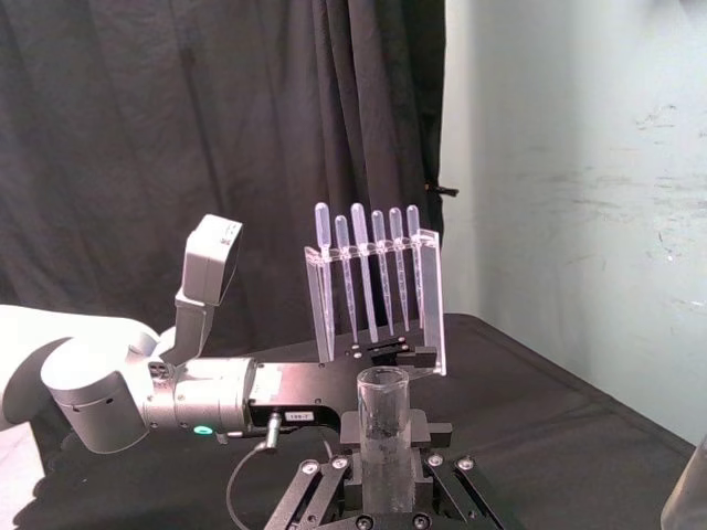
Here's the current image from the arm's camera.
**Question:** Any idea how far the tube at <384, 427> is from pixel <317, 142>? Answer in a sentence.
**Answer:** The distance is about 1.034 m.

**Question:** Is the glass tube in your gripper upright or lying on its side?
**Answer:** It is upright.

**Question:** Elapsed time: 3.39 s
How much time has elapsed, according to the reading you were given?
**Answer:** 3.39 s

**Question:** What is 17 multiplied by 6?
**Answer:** 102

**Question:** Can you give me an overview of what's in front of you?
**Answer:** A clear rack holding six plastic droppers stands on a dark-covered table, with a white and grey robot arm reaching in from the left. Close to me, a clear glass tube is held upright in my gripper, and part of another clear vessel shows at the right edge. Behind the table are a dark curtain and a pale wall.

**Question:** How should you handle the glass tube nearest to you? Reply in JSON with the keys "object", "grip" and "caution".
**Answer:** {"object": "clear glass tube", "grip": "hold it gently but firmly around its sides", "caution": "keep it upright and avoid knocking it against the rack or the other arm"}

